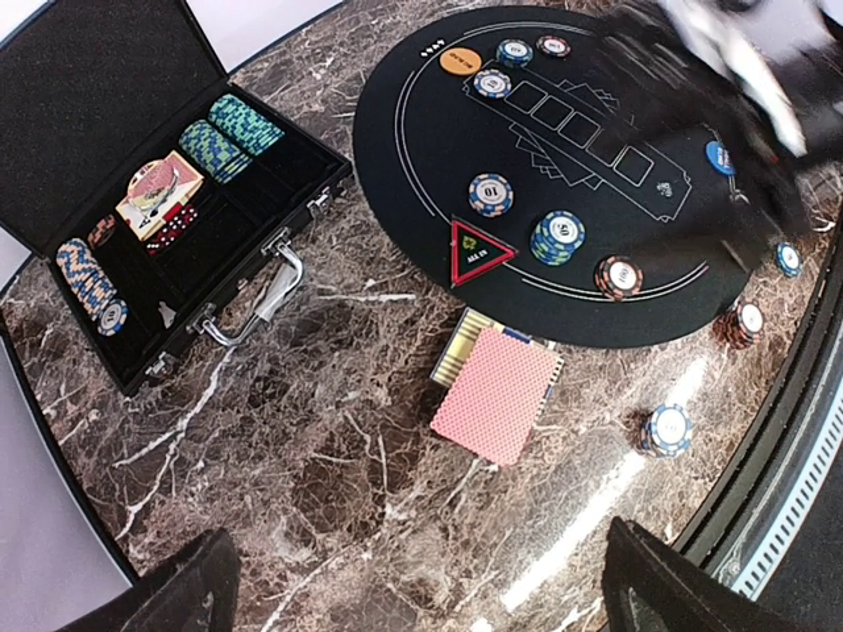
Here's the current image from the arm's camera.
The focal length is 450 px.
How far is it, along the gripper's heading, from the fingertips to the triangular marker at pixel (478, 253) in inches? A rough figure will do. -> 13 in
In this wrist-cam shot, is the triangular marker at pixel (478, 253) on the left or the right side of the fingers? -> right
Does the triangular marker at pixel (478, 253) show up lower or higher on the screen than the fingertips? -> higher
